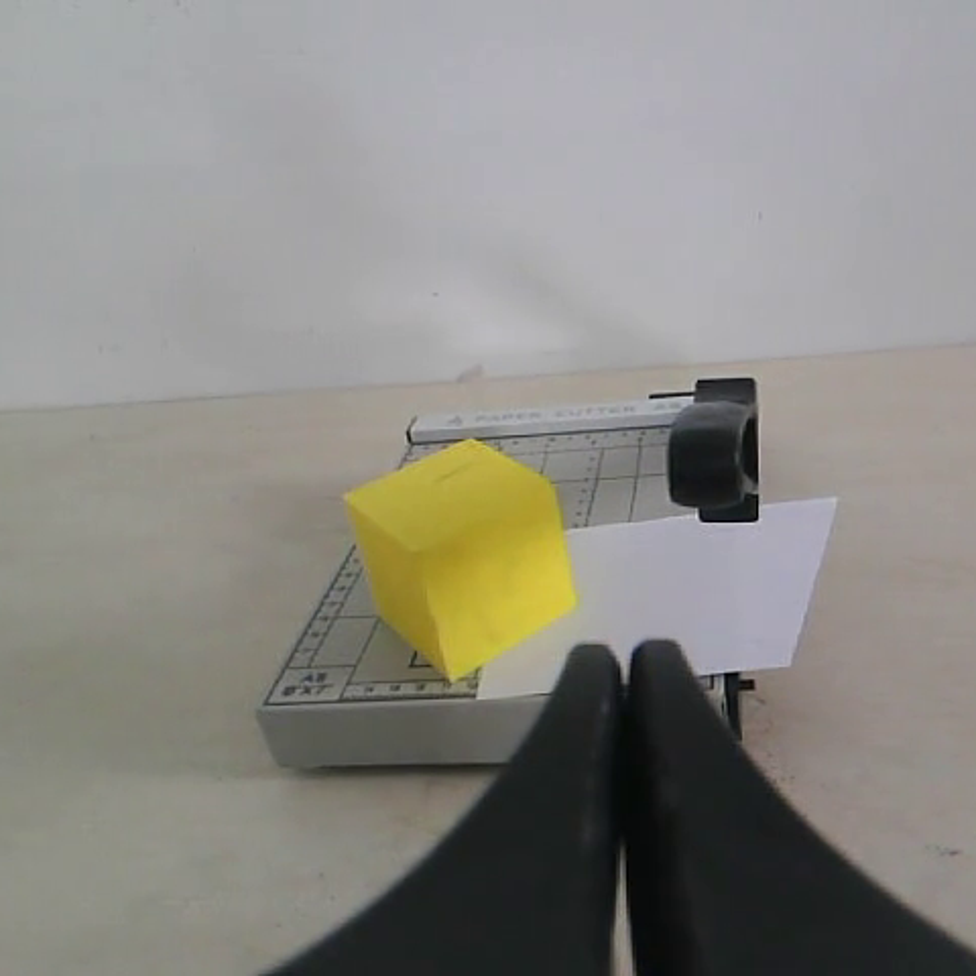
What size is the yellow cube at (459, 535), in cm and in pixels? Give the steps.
True span ~ 8.4 cm
Opposite edges: (424, 457), (509, 646)
Span in the image = sqrt((509 - 424)**2 + (646 - 457)**2) = 207 px
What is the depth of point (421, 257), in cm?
68.2
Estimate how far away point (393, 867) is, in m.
0.36
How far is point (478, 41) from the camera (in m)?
0.60
